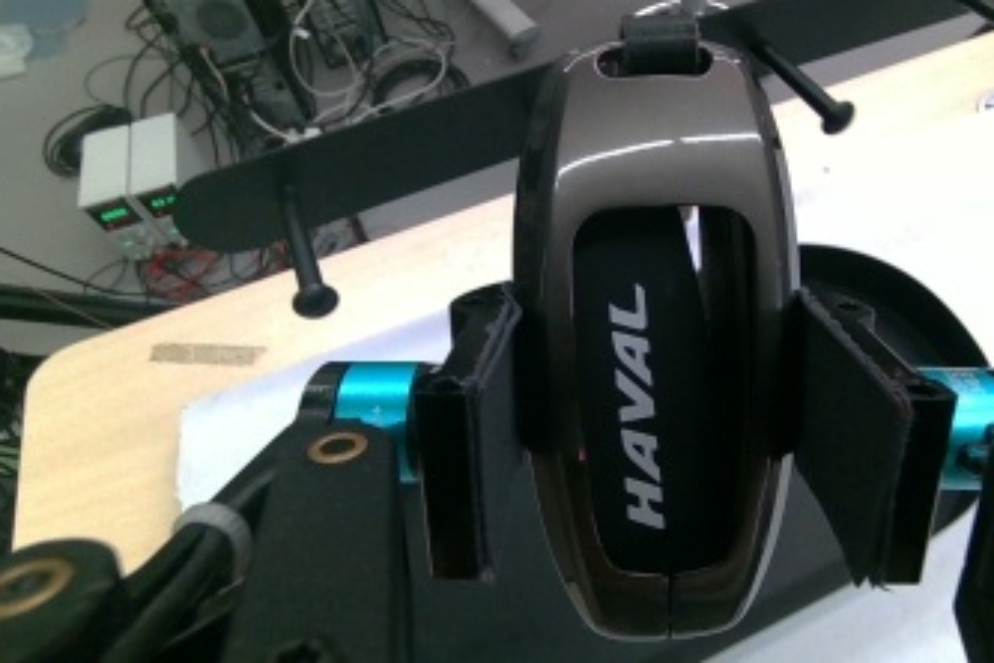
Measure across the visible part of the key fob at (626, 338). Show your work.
Actual span: about 3.3 cm
Endpoints: (520, 338), (783, 338)
Span in pixels = 783 - 520 = 263 px
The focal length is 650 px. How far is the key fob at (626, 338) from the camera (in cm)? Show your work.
Distance from the camera = focal length * actual span / span in pixels = 650 * 3.3 / 263 = 8.2 cm
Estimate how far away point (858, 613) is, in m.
0.257
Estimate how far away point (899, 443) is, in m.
0.064
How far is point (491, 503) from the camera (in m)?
0.074
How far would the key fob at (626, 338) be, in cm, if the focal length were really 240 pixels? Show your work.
Distance from the camera = focal length * actual span / span in pixels = 240 * 3.3 / 263 = 3.0 cm
